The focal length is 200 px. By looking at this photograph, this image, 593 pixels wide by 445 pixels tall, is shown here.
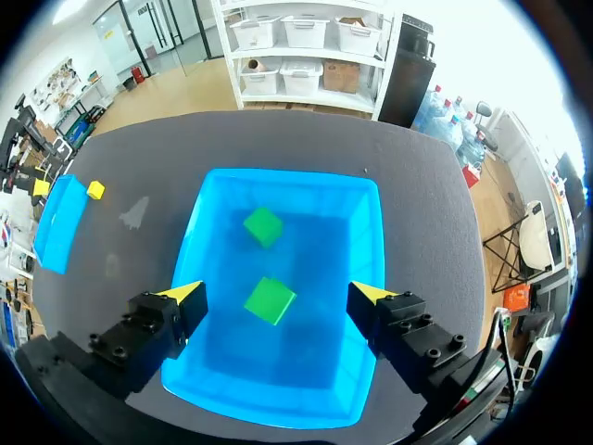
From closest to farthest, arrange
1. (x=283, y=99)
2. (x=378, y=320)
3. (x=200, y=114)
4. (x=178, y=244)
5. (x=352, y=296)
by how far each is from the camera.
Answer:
(x=378, y=320) < (x=352, y=296) < (x=178, y=244) < (x=200, y=114) < (x=283, y=99)

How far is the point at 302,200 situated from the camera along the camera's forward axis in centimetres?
20.6

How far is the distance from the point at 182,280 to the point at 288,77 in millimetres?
1417

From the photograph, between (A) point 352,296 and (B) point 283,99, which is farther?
(B) point 283,99

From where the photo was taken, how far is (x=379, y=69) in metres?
1.002

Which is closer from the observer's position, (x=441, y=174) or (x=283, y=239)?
(x=283, y=239)

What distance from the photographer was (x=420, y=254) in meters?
0.204

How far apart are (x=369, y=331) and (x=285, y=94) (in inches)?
61.17

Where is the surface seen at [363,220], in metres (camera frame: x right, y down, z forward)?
(0.075, 0.003, 0.177)

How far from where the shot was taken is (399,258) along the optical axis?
20.5 centimetres

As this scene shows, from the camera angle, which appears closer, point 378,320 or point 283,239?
point 378,320

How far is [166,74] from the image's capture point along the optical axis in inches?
90.99

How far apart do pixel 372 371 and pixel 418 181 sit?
26.7cm

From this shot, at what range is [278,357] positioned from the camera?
165 mm

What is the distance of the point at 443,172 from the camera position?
25.4 centimetres

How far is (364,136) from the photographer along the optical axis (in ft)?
0.963

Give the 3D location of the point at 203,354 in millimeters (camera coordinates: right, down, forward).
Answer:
(-92, 157, 167)

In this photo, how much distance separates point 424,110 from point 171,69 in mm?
3857

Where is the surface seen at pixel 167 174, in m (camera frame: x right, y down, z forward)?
(-0.203, -0.072, 0.289)

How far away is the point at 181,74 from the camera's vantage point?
2.166 meters

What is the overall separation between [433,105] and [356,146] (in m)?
1.360

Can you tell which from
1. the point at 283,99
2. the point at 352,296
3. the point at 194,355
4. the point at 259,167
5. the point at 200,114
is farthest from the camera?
the point at 283,99

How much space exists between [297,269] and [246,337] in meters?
0.094
